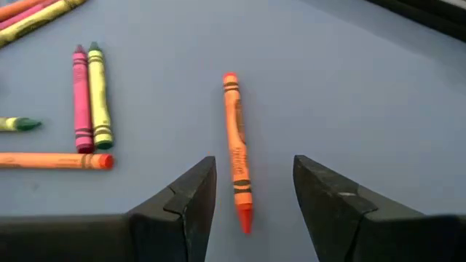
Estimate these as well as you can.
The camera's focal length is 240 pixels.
If the image were rotated by four quarter turns, would the yellow-green crayon near (100, 116) sit on the left or right? -> left
Reading this image like a line of Arabic text, which would you reach first, the orange crayon near (235, 126) or the yellow-green crayon near (100, 116)? -> the orange crayon
